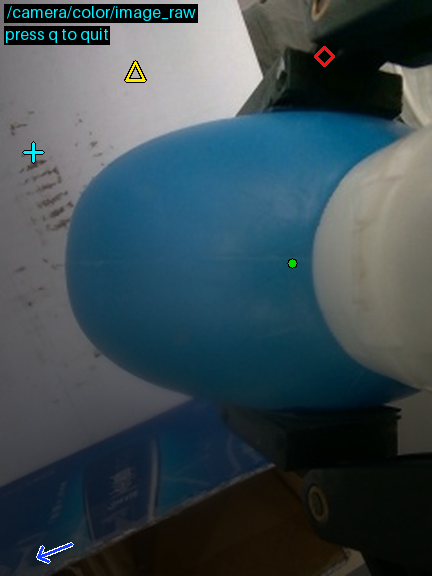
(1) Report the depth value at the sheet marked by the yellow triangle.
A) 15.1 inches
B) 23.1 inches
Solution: A
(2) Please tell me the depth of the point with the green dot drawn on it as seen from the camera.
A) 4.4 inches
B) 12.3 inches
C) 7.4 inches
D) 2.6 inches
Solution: D
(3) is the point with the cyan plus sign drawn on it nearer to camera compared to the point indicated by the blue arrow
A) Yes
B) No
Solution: B
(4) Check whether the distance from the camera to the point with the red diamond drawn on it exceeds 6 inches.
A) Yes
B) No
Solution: B
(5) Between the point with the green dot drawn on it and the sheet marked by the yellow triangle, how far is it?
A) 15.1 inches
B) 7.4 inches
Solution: A
